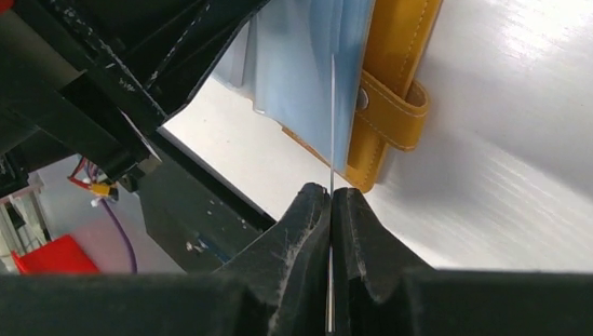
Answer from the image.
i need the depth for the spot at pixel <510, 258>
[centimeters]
It's 18.2 centimeters away.
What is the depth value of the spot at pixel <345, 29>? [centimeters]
Approximately 17.3 centimeters.
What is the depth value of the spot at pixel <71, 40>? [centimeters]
12.2 centimeters or so.
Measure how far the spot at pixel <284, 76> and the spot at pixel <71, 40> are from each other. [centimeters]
10.8 centimeters
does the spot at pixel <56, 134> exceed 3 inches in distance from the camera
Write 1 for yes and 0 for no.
1
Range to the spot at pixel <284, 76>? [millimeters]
Approximately 215 millimeters.
